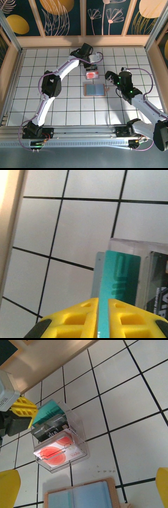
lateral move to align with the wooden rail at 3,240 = 20 cm to the left
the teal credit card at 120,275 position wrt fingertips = 2 cm to the right; 0 cm up; 3 cm forward
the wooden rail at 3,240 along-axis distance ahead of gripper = 20 cm
